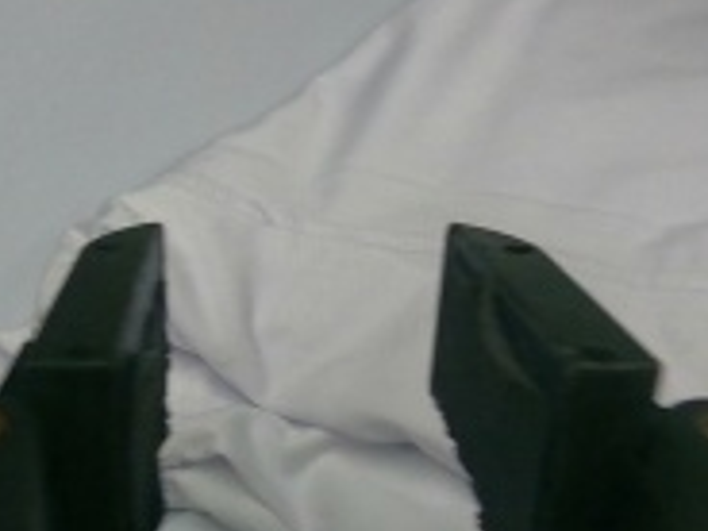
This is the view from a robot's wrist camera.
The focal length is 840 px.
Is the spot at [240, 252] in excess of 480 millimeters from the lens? No
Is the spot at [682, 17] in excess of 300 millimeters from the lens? No
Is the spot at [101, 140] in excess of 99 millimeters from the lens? Yes
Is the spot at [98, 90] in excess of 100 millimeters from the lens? Yes
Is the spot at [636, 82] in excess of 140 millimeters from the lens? Yes
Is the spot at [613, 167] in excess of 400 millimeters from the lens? No
